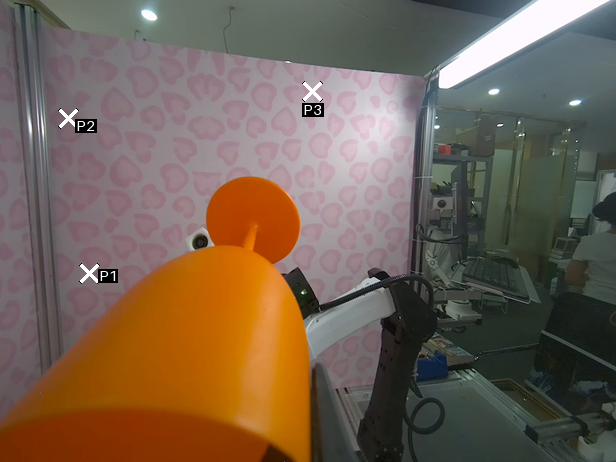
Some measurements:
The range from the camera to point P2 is 62.4 cm.
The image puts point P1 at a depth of 67.0 cm.
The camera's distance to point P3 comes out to 74.0 cm.
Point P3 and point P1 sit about 75.7 cm from each other.
